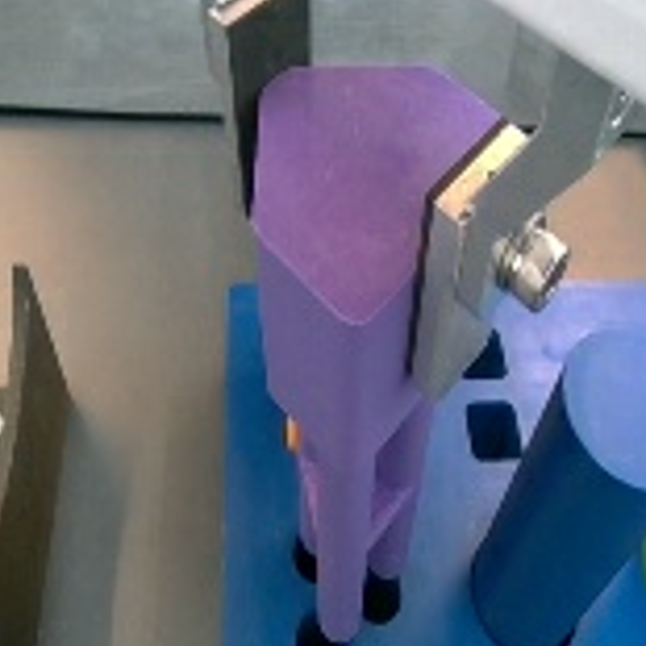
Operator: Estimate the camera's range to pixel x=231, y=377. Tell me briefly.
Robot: Maybe 29.1 cm.
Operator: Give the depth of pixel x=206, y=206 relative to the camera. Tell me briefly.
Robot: Around 41.4 cm.
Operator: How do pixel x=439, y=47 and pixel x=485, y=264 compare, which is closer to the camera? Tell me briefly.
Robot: I'd say pixel x=485, y=264.
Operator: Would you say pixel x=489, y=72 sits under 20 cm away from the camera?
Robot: Nope
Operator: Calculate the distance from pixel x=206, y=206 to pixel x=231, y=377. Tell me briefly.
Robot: About 14.6 cm apart.
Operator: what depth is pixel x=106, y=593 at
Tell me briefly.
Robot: Roughly 29.2 cm from the viewpoint.
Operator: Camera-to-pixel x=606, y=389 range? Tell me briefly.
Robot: 17.8 cm, roughly.
